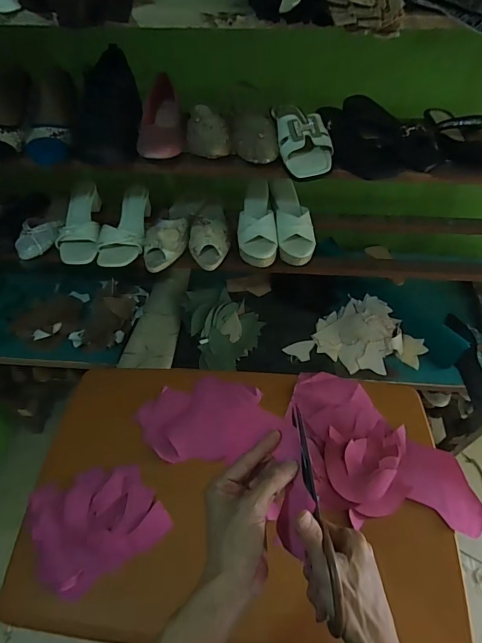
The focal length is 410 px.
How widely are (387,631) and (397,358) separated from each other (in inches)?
29.01

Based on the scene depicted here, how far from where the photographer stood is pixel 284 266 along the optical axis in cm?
88.5

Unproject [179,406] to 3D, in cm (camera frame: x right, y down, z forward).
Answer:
(-12.4, 17.3, 82.9)

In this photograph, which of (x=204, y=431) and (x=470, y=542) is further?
(x=470, y=542)

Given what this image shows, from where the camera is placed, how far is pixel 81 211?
913 mm

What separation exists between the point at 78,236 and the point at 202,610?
745 mm

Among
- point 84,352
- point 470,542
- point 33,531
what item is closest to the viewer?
point 33,531

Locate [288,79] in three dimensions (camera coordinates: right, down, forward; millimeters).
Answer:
(105, -540, 910)

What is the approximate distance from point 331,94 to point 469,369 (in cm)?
71.0

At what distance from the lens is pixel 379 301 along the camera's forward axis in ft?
3.377

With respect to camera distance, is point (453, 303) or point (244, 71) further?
point (453, 303)

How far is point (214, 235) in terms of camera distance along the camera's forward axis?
85.6cm

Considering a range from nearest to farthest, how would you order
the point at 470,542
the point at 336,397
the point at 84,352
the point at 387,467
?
the point at 387,467 < the point at 336,397 < the point at 84,352 < the point at 470,542

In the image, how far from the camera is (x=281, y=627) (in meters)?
0.576

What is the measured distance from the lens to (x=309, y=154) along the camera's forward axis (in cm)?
69.5

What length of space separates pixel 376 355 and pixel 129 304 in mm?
638

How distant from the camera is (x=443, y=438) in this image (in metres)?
1.368

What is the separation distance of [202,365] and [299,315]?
11.54 inches

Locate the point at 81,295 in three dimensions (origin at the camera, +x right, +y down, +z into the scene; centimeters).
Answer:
(-44.5, -7.2, 114.2)

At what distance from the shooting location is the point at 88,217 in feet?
2.989

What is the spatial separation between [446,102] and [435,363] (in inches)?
23.28

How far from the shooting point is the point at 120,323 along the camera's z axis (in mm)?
1060
